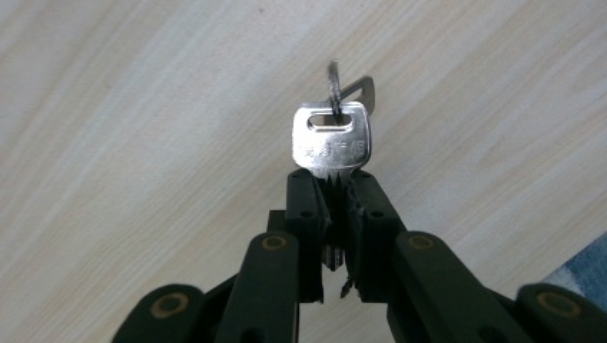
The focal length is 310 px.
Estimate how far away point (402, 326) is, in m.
0.07
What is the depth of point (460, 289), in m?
0.06
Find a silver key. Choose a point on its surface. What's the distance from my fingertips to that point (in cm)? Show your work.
Where the fingertips would meet: at (329, 192), depth: about 11.4 cm
Silver key: at (331, 146), depth: about 10.8 cm
Forward = object depth - fingertip depth = 10.8 - 11.4 = -0.6 cm
Right of the fingertips: about 0.0 cm
Down from the fingertips: about -1.6 cm
Total distance = sqrt(forward^2 + right^2 + down^2) = sqrt((-0.6)^2 + 0.0^2 + (-1.6)^2) = 1.7 cm
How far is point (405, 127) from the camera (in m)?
0.14
